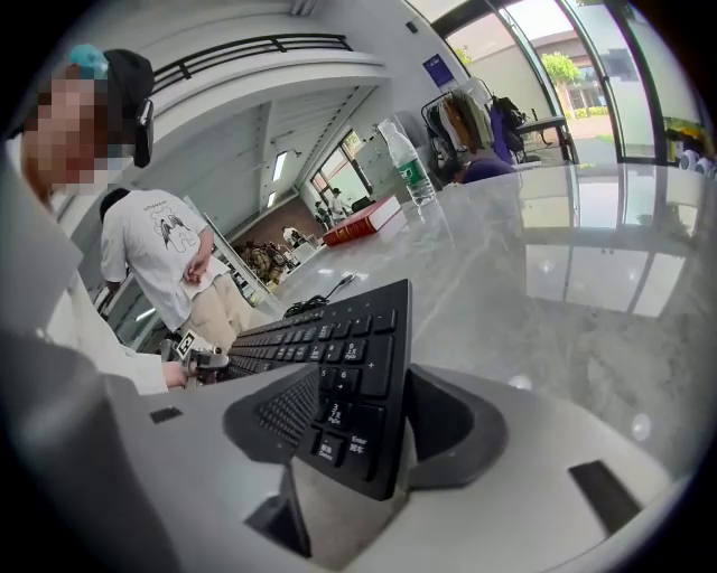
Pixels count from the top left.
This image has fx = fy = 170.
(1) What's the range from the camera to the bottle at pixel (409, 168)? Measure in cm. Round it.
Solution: 37 centimeters
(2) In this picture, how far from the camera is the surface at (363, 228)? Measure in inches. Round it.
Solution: 18 inches
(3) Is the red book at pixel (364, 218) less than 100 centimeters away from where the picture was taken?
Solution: Yes
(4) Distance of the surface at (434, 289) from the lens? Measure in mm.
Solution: 162 millimeters
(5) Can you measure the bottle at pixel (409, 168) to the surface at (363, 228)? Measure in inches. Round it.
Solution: 8 inches
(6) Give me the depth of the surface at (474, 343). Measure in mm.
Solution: 97 millimeters
